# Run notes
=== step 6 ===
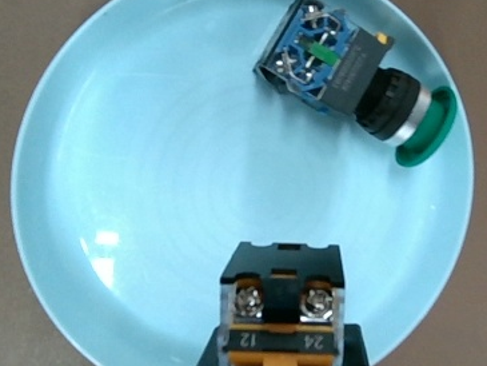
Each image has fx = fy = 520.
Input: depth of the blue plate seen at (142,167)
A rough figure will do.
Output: about 0.22 m
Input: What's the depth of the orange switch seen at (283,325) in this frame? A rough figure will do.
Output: about 0.13 m
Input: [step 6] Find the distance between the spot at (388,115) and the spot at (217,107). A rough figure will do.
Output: about 0.07 m
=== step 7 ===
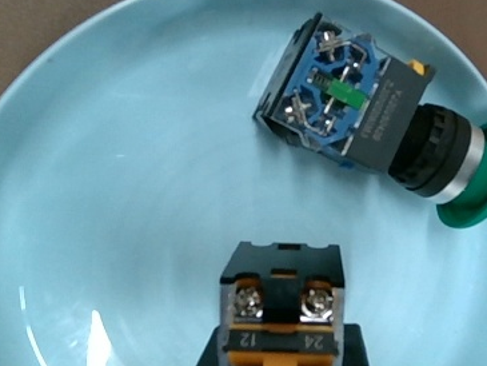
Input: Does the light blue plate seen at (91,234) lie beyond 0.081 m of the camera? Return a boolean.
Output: true
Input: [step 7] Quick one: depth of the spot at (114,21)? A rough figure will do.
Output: about 0.14 m
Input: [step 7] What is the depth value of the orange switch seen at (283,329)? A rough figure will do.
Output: about 0.12 m
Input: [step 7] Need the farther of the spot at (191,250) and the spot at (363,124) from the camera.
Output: the spot at (191,250)
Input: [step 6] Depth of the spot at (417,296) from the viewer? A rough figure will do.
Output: about 0.23 m
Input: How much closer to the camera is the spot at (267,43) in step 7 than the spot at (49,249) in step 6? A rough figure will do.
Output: 0.05 m
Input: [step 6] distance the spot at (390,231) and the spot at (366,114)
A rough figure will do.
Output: about 0.07 m
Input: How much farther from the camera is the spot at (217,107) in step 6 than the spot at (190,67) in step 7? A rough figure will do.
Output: 0.05 m
